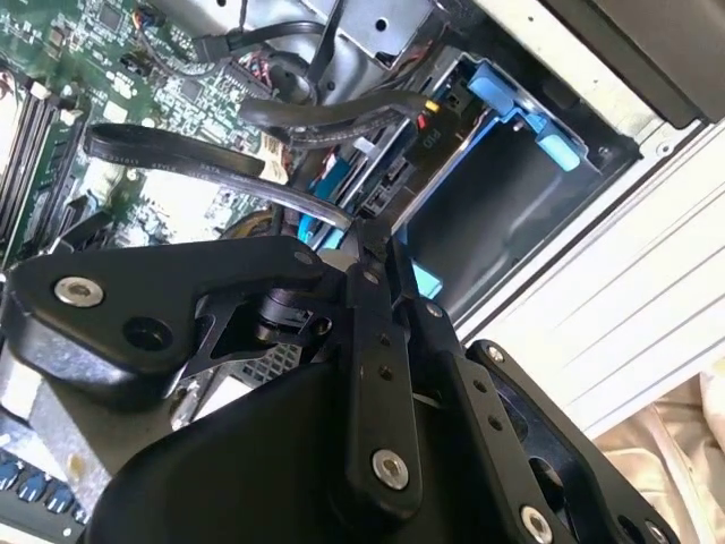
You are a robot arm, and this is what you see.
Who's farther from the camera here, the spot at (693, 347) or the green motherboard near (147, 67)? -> the spot at (693, 347)
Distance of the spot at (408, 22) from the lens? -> 19.2 cm
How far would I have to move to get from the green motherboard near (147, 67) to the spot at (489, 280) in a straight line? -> 24.9 cm
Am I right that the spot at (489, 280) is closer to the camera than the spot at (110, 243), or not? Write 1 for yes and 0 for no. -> 1
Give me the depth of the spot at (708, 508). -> 52.2 cm
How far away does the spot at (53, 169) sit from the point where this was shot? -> 30.6 cm
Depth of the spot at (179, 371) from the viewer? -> 6.8 cm
